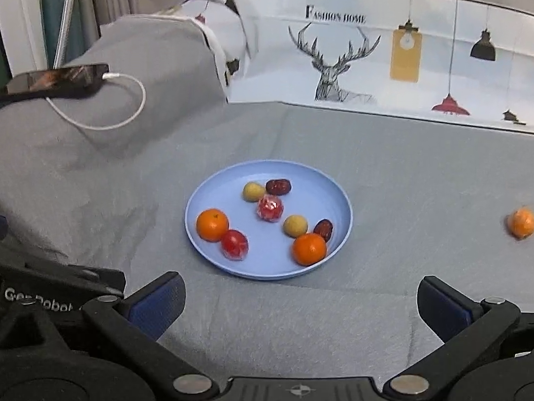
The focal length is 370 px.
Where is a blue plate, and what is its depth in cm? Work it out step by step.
Position in the image: (315, 197)
Edges: (184, 220), (352, 220)
Span in pixels = 352 - 184 = 168 px
Actual span ~ 19.8 cm
Depth = focal length * actual span / span in pixels = 370 * 19.8 / 168 = 43.6 cm
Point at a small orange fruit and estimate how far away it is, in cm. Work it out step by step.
Position in the image: (211, 224)
Edges: (201, 237), (221, 212)
Span in pixels = sqrt((221 - 201)**2 + (237 - 212)**2) = 32 px
Actual span ~ 3.8 cm
Depth = focal length * actual span / span in pixels = 370 * 3.8 / 32 = 43.9 cm
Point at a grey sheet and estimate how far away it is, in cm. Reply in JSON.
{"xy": [432, 190], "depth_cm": 50.8}
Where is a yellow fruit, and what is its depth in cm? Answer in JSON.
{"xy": [295, 226], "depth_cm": 42.3}
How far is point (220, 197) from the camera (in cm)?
47.0
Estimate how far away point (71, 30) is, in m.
0.767
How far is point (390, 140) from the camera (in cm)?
60.3
